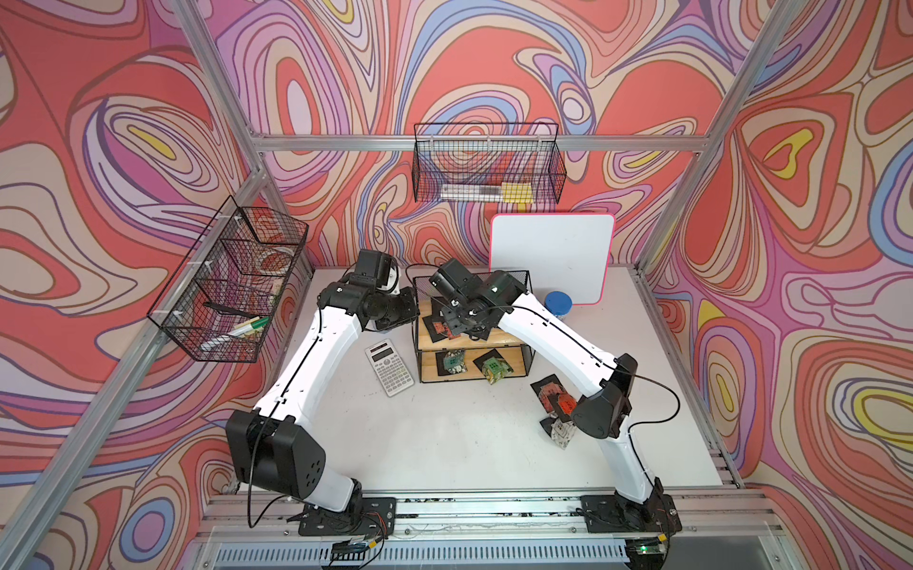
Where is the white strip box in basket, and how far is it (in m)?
(450, 194), 0.836 m
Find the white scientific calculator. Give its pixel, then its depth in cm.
(387, 365), 97.1 cm
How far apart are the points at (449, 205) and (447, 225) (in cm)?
7.6
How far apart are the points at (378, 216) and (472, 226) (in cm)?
30.3
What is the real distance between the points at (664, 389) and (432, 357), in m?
0.625
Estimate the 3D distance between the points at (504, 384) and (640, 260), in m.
0.704
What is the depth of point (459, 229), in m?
1.151
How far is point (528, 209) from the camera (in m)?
1.098
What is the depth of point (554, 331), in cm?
53.2
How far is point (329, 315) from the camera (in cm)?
52.7
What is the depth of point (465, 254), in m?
1.233
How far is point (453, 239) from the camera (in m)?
1.181
